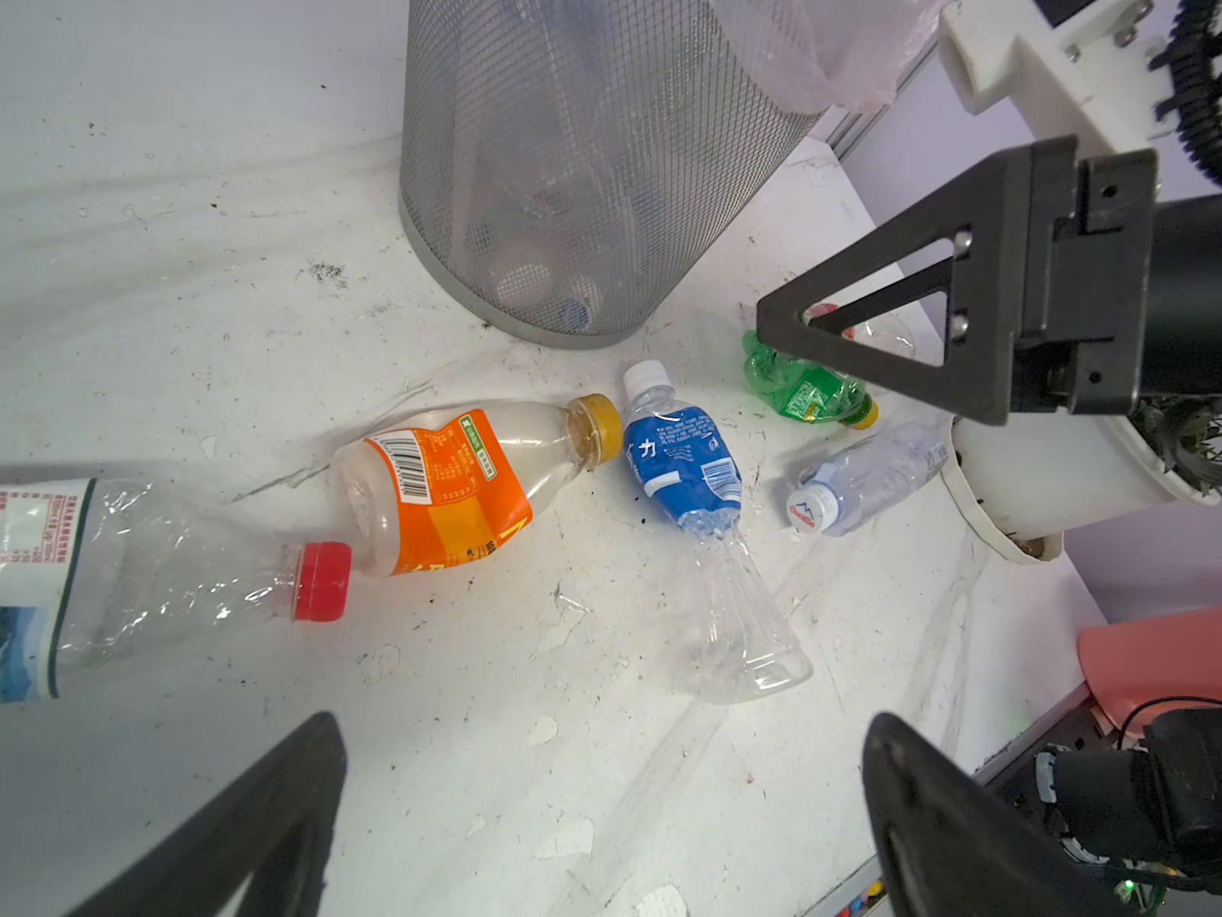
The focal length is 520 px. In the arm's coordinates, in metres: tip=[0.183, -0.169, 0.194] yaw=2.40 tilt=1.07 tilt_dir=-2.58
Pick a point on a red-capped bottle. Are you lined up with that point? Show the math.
Red-capped bottle: at (48, 571)
Going straight down, the gripper lands at: (433, 774)
Gap right in the image ~ -0.141 m
Gap up in the image ~ 0.054 m
Image right, in the arm's axes = (cos(yaw), sin(yaw)) = (cos(2.40), sin(2.40)) = (-0.737, 0.675)
Image up, in the arm's axes = (-sin(yaw), cos(yaw)) = (-0.675, -0.737)
Move = gap right * image right + gap up * image up = -0.141 * (-0.737, 0.675) + 0.054 * (-0.675, -0.737) = (0.067, -0.135) m
Target = tip + move = (0.183, -0.169) + (0.067, -0.135) = (0.250, -0.304) m
Length of the move = sqrt(0.067**2 + (-0.135)**2) = 0.151 m
Lined up (within 0.02 m)? 0.151 >= 0.02, so no
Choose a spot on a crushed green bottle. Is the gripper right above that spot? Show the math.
Crushed green bottle: at (803, 388)
Going straight down, the gripper lands at: (433, 774)
Gap right in the image ~ 0.264 m
Gap up in the image ~ 0.269 m
Image right, in the arm's axes = (cos(yaw), sin(yaw)) = (cos(2.40), sin(2.40)) = (-0.737, 0.675)
Image up, in the arm's axes = (-sin(yaw), cos(yaw)) = (-0.675, -0.737)
Move = gap right * image right + gap up * image up = 0.264 * (-0.737, 0.675) + 0.269 * (-0.675, -0.737) = (-0.376, -0.020) m
Target = tip + move = (0.183, -0.169) + (-0.376, -0.020) = (-0.193, -0.189) m
Length of the move = sqrt((-0.376)**2 + (-0.020)**2) = 0.377 m
Lined up (within 0.02 m)? 0.377 >= 0.02, so no
